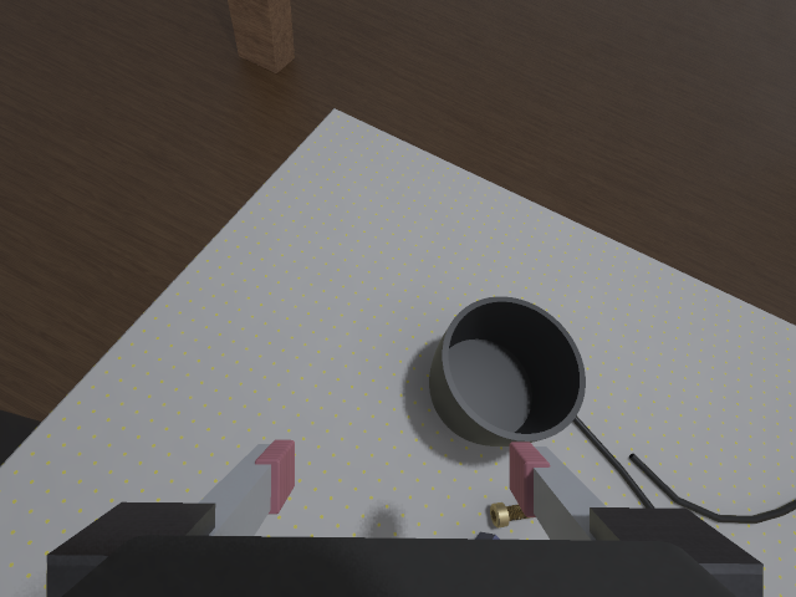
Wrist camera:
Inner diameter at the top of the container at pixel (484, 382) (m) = 0.08 m
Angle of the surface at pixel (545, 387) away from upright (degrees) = 7 degrees
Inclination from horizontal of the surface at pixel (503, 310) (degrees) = 89 degrees
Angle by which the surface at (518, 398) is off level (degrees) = 0 degrees
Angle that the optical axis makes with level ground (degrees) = 61 degrees
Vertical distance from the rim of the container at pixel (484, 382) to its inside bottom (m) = 0.05 m
